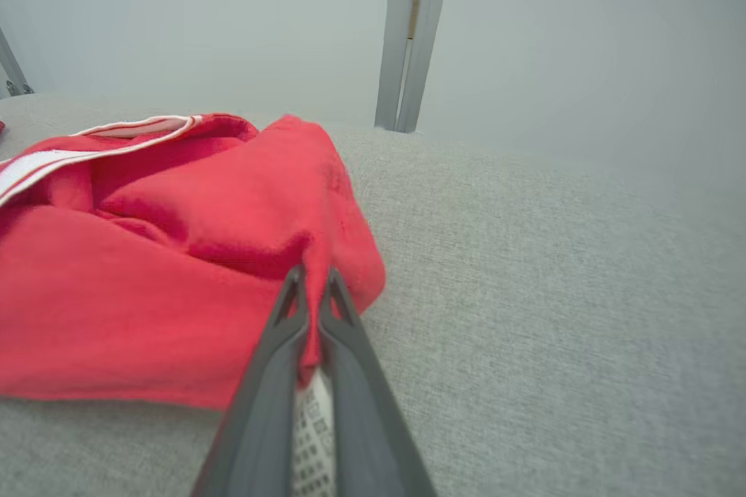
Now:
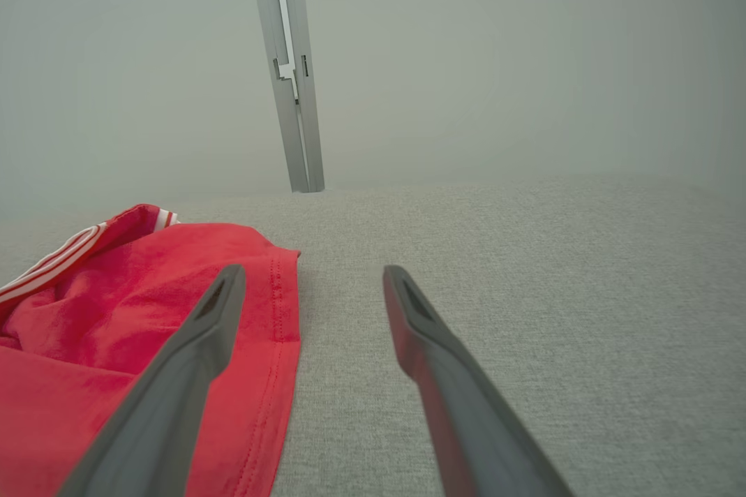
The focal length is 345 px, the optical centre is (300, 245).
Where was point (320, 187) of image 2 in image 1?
[409, 128]
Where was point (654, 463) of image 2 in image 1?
out of view
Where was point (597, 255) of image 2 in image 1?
out of view
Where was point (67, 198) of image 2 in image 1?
[125, 81]
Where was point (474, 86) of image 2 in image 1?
[659, 44]
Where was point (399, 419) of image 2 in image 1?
out of view
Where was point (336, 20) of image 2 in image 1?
out of view
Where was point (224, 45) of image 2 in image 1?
out of view
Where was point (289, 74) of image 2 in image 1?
out of view
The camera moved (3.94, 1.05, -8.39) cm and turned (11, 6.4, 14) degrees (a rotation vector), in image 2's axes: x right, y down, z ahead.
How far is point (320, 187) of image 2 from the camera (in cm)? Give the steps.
Same point in image 1: (409, 128)
Lens distortion: small
Corrected for the turn = (409, 128) rotated by (-11, -6.4, -14) degrees = (343, 183)
Shift in x = 343 − 320 = 23 px
Pixels from centre = 343 − 300 = 43 px
Depth = (focal length × move right − pixels from centre × move ahead) / shift = (345 × 3.94 − 43 × (-8.39)) / 23 = (1359.3 − (-360.77)) / 23 = 1720.07 / 23 = 74.8 cm
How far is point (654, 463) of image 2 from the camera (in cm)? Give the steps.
Same point in image 1: out of view, so can't triangulate
Depth by eye ≈ 14.5 cm
